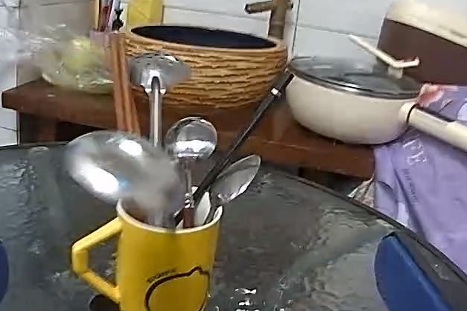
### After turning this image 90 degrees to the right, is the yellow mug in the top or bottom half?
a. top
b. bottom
a

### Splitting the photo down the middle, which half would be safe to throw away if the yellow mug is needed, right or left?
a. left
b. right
b

